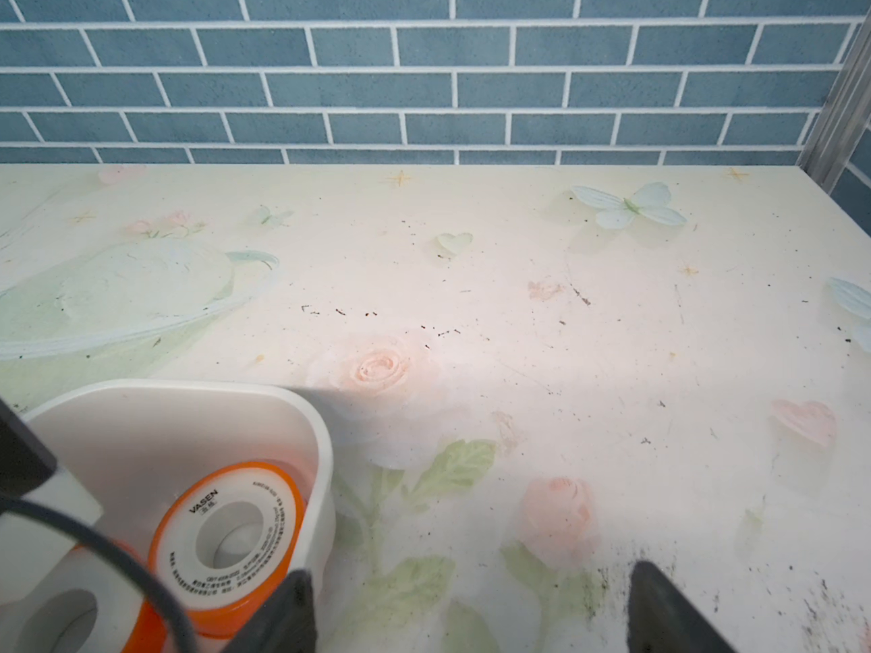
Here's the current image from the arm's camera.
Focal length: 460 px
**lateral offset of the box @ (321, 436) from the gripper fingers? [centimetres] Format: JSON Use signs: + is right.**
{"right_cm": -6.5}

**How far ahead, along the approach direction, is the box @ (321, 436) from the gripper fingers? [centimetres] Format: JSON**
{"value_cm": 10.4}

